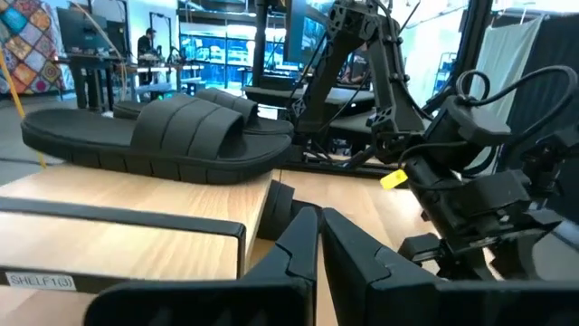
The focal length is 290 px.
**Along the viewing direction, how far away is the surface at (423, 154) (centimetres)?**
35.8 centimeters

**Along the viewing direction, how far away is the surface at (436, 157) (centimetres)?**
34.5 centimeters

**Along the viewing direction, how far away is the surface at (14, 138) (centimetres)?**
329.8 centimeters

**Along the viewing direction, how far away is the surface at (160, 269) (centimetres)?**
15.2 centimeters

